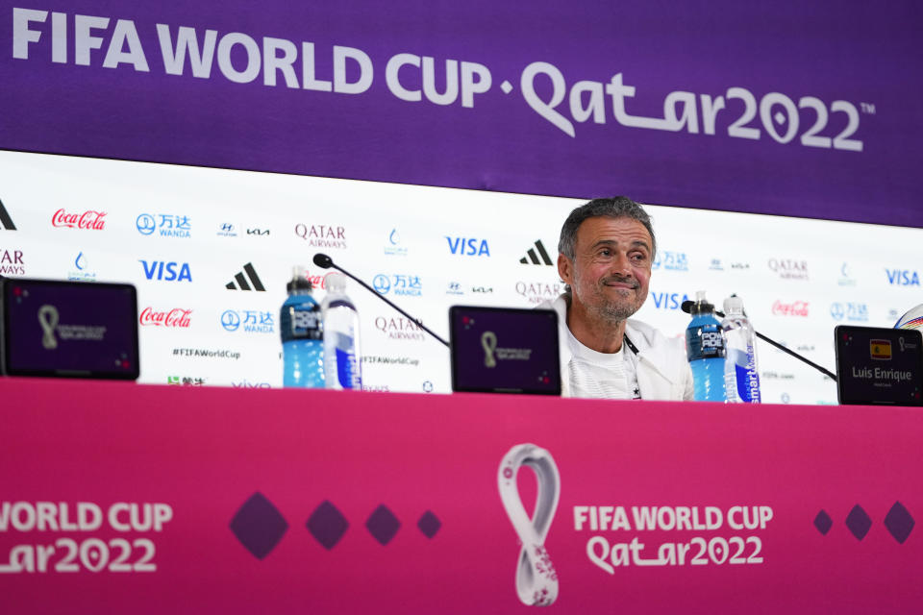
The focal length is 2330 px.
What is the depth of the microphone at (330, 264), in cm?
541.0
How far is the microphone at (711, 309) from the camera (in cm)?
519.5
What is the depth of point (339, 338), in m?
3.81
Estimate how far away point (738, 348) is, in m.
4.62
